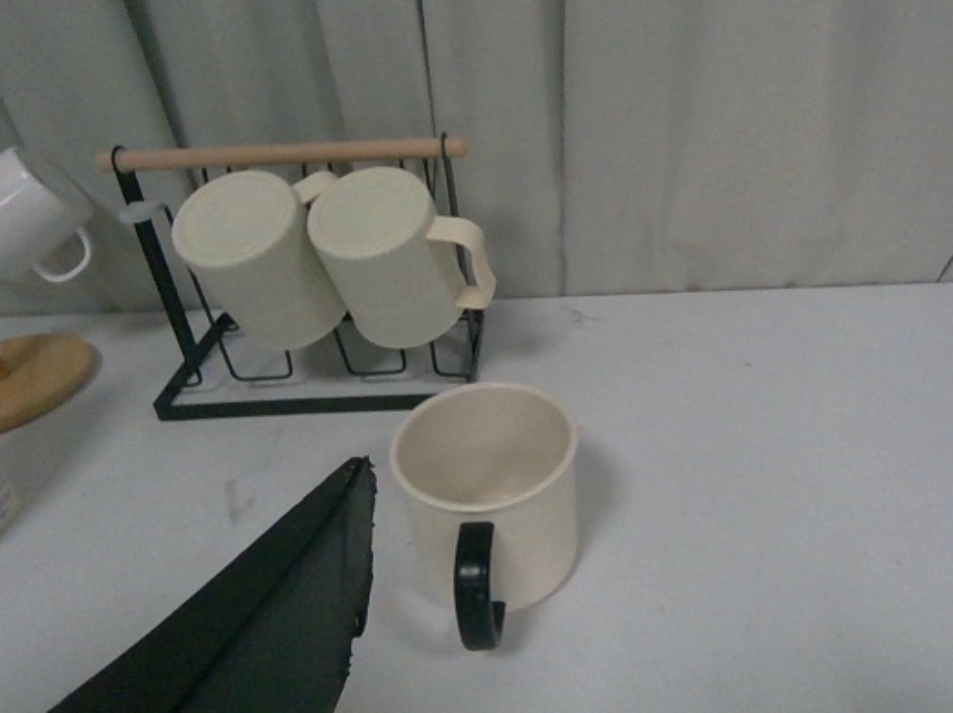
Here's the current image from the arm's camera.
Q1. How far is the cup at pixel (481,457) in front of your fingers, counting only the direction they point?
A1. 9.8 inches

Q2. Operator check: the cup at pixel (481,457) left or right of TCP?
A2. left

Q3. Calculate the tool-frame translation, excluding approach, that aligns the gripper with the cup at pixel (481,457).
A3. left by 2.7 inches; down by 9.0 inches

